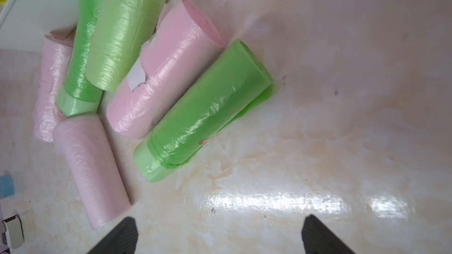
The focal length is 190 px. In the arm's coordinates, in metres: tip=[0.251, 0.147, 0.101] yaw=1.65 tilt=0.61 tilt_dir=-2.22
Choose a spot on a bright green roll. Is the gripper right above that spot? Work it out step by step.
Bright green roll: at (205, 108)
Going straight down, the gripper lands at: (262, 171)
Offset right in the image ≈ -0.037 m
Offset up in the image ≈ 0.055 m
Image right, in the arm's axes = (cos(yaw), sin(yaw)) = (cos(1.65), sin(1.65)) = (-0.079, 0.997)
Image up, in the arm's axes = (-sin(yaw), cos(yaw)) = (-0.997, -0.079)
Move = offset right × image right + offset up × image up = -0.037 × (-0.079, 0.997) + 0.055 × (-0.997, -0.079) = (-0.052, -0.041) m
Goal = tip + move = (0.251, 0.147) + (-0.052, -0.041) = (0.199, 0.106) m
Length of the move = √((-0.052)² + (-0.041)²) = 0.066 m
Lined up (within 0.02 m)? 0.066 ≥ 0.02, so no
